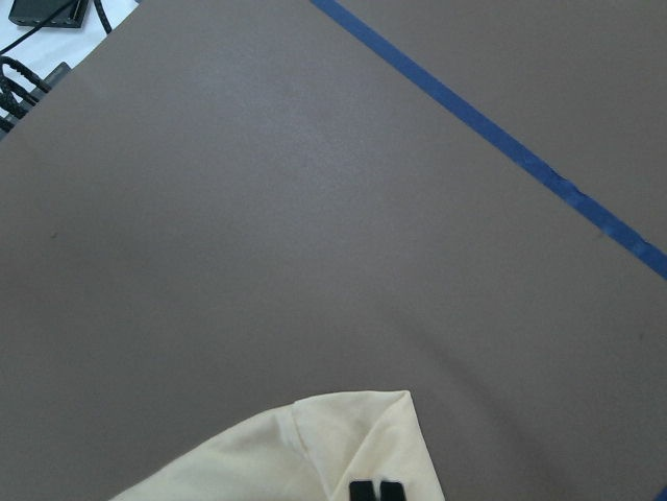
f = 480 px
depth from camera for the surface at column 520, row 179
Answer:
25.5 cm
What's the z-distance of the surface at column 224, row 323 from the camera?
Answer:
26.3 cm
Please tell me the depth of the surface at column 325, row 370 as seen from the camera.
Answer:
24.9 cm
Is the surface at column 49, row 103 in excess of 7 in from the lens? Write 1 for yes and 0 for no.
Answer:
1
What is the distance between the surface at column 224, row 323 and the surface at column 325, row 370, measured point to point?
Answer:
6.1 cm
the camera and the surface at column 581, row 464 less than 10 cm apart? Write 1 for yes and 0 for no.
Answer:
0
